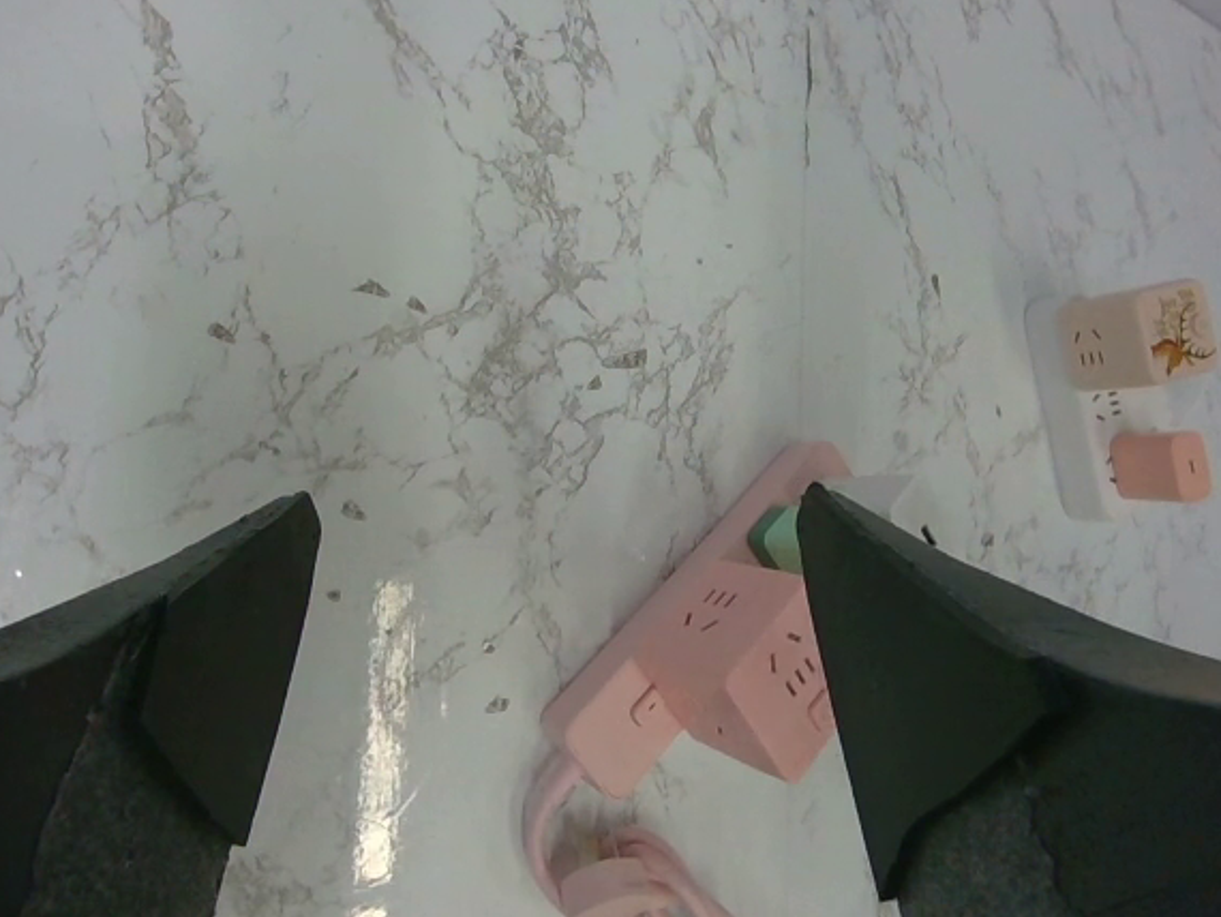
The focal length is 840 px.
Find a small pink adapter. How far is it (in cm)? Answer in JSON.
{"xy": [716, 663], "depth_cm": 31.9}
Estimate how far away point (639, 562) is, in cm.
39.9
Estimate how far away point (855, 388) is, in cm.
48.0
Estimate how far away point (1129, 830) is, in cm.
6.3
